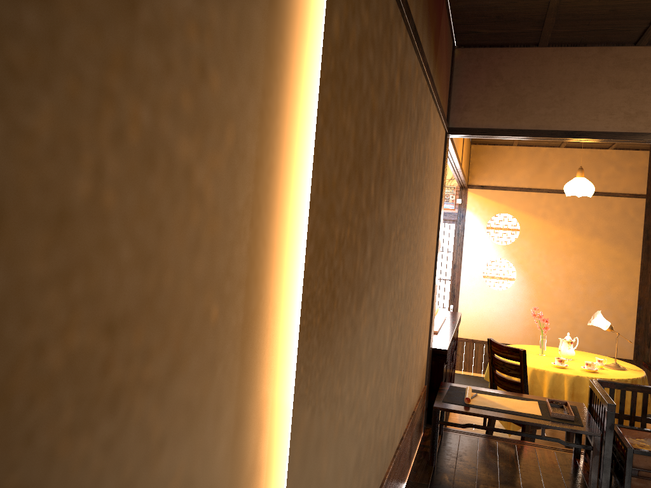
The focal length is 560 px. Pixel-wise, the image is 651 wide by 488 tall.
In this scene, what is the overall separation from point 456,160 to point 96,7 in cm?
470

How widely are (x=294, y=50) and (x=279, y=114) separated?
148 mm

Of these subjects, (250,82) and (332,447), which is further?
(332,447)

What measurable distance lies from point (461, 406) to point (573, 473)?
760 mm

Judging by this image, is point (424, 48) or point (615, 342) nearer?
point (424, 48)

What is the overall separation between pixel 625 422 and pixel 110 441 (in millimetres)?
5089

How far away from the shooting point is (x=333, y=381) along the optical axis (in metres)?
1.34

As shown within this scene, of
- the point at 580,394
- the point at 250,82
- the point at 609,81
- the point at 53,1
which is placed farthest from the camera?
the point at 580,394

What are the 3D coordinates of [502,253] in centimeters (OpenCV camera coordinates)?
(233, 34, 742)

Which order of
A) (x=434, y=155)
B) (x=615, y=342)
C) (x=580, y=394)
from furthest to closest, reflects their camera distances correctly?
(x=615, y=342)
(x=580, y=394)
(x=434, y=155)

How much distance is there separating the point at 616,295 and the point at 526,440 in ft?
11.9

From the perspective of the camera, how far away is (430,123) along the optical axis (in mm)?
2877

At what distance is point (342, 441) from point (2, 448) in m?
1.13

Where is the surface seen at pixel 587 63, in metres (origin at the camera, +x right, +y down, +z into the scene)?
(1.68, -1.05, 3.60)

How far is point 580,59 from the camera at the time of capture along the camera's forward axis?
11.8 ft

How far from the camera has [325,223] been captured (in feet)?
3.83

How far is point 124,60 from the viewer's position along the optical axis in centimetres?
58

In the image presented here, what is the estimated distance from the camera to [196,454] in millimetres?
816

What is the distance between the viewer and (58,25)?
1.60 feet

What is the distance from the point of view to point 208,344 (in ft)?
2.71

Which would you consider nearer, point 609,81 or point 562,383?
point 609,81

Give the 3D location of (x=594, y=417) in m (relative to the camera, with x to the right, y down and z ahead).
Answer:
(1.59, 1.12, 3.33)

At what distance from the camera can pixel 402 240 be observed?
2235 mm
